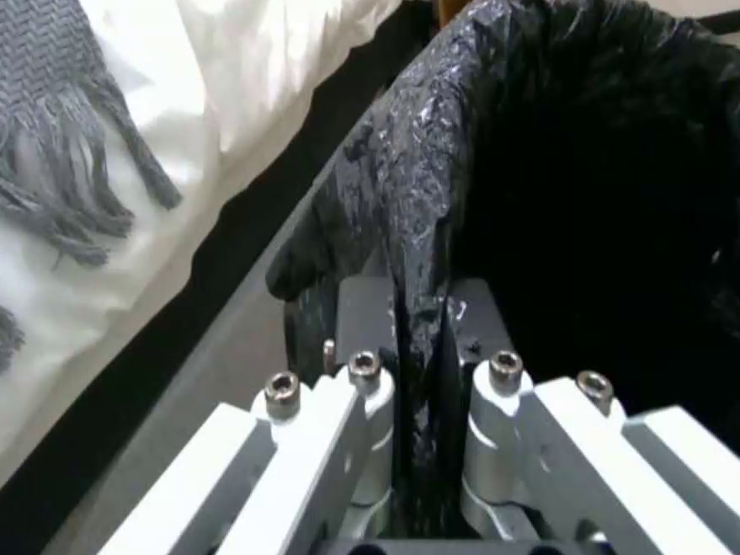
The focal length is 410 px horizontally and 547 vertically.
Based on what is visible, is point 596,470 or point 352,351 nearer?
point 596,470

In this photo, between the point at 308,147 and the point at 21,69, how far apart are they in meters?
0.445

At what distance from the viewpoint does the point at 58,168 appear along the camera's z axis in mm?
278

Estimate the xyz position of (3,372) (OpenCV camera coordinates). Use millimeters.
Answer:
(-225, 44, 250)

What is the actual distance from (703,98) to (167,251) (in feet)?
1.220

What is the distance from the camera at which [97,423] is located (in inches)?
14.32

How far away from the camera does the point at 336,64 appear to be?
2.300 feet

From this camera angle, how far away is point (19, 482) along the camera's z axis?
0.307 m

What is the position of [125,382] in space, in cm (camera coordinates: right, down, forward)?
(-23.1, 7.5, 38.7)

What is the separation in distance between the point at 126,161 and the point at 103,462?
8.26 inches

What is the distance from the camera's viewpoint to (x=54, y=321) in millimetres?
281

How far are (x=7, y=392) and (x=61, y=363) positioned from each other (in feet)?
0.120

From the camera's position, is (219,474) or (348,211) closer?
(219,474)

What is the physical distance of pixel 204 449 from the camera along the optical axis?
2.80 inches

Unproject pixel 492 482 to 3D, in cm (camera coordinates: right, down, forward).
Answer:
(2.6, 3.3, 8.8)

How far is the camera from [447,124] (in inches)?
4.34

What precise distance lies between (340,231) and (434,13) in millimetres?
1237

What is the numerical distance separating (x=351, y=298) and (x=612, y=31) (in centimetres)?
12.8

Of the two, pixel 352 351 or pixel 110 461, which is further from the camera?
pixel 110 461

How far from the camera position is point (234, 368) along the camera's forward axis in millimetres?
528

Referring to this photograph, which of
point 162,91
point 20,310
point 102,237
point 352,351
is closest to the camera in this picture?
point 352,351

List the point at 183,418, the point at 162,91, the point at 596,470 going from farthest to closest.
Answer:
the point at 183,418, the point at 162,91, the point at 596,470

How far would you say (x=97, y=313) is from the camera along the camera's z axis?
1.022 ft
